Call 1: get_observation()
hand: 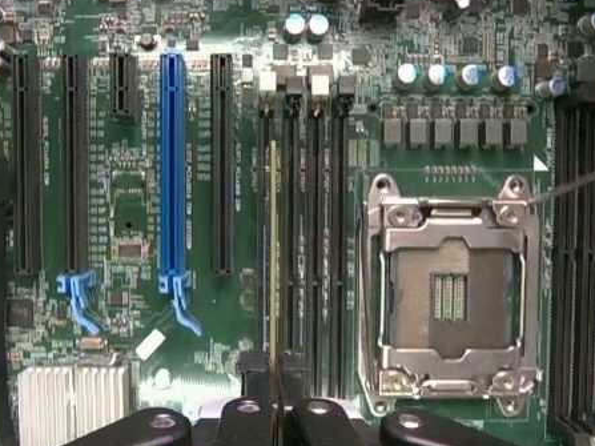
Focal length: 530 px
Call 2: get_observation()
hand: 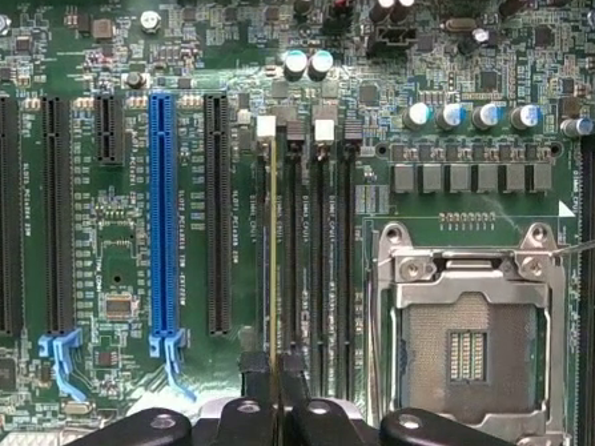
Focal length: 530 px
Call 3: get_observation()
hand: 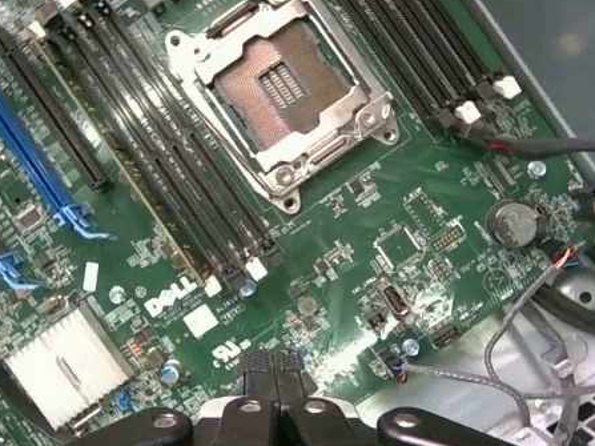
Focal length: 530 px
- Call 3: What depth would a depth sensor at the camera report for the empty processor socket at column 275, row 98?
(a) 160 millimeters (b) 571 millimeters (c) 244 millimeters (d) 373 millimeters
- (c)
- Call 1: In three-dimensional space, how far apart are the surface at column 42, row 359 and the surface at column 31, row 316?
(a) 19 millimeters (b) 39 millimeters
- (a)
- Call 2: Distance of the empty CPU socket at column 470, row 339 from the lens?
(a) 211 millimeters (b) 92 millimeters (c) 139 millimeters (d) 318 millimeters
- (a)
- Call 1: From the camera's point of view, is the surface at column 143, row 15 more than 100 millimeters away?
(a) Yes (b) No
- (a)
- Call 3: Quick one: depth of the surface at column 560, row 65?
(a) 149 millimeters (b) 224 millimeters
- (b)
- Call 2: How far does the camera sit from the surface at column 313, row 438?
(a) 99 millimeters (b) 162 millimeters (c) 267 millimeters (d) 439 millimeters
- (a)
